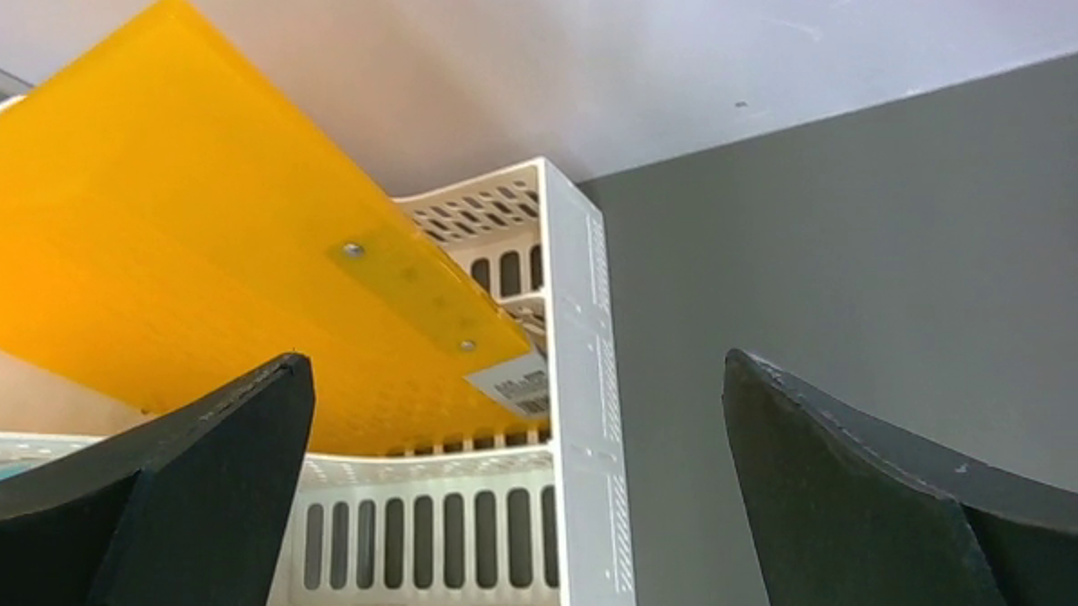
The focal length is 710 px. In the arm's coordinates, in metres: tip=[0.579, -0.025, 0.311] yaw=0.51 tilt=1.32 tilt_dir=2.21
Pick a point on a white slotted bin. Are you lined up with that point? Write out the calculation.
White slotted bin: pixel (454, 572)
Spot straight below the gripper: (762, 502)
Error right in the image ≈ -0.191 m
Error up in the image ≈ -0.033 m
Image right, in the arm's axes = (cos(yaw), sin(yaw)) = (cos(0.51), sin(0.51)) = (0.873, 0.488)
Image up, in the arm's axes = (-sin(yaw), cos(yaw)) = (-0.488, 0.873)
Move = error right · image right + error up · image up = -0.191 · (0.873, 0.488) + (-0.033) · (-0.488, 0.873) = (-0.151, -0.122) m
Goal = tip + move = (0.579, -0.025) + (-0.151, -0.122) = (0.428, -0.147) m
Distance to move = √((-0.151)² + (-0.122)²) = 0.194 m
Lined up (within 0.02 m)? 0.194 ≥ 0.02, so no
